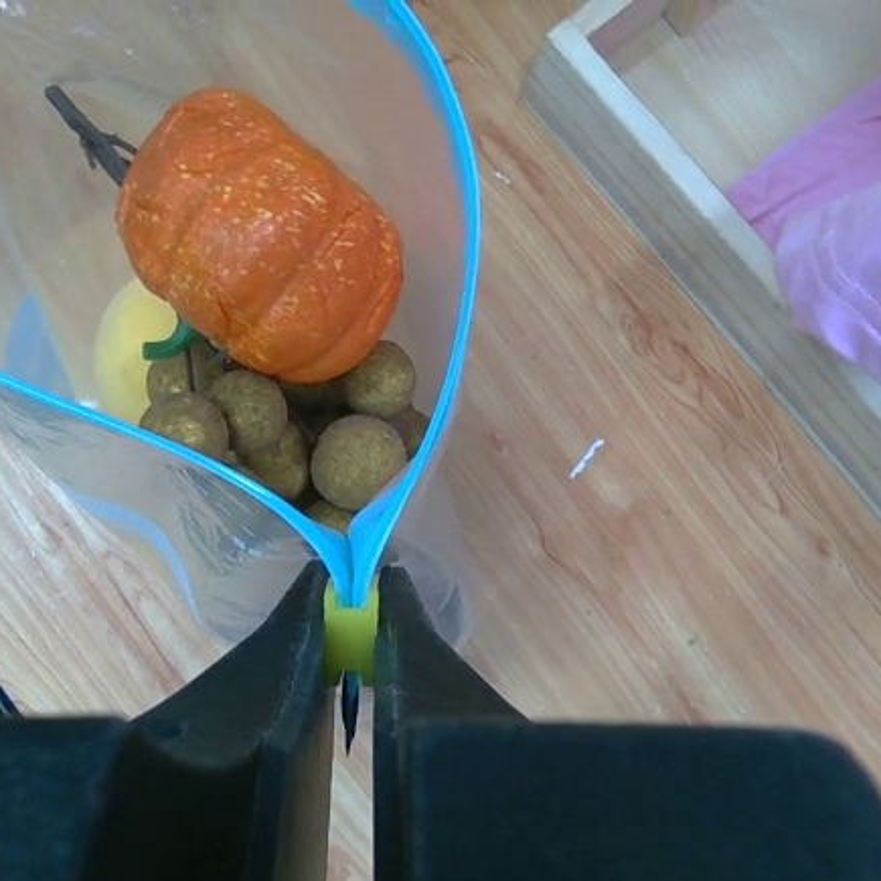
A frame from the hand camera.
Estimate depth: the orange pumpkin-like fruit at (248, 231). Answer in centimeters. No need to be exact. 18
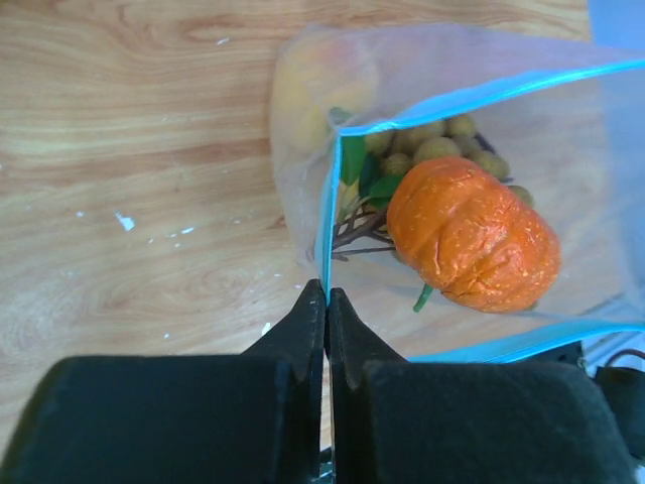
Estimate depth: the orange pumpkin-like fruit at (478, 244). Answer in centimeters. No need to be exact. 15
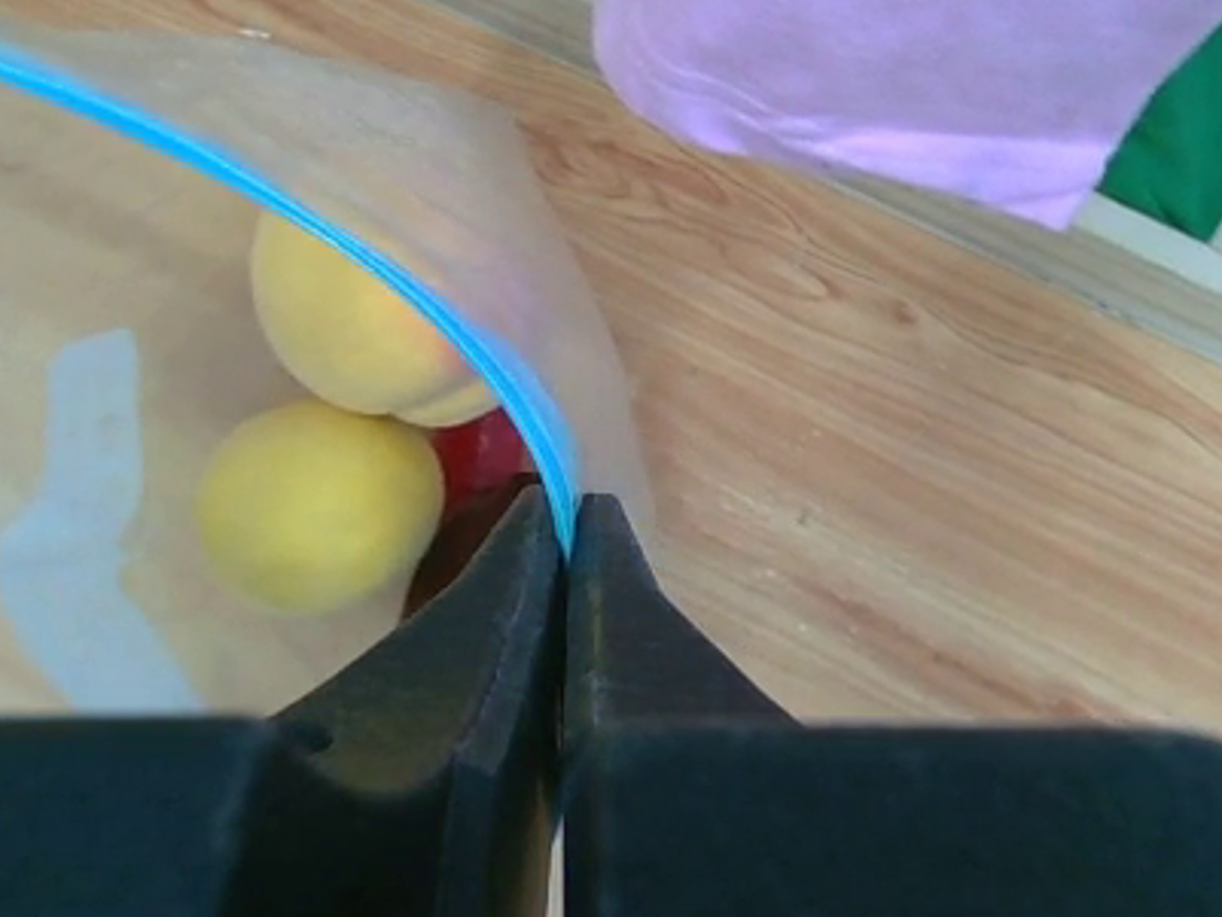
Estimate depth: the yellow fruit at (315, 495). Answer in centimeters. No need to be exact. 31
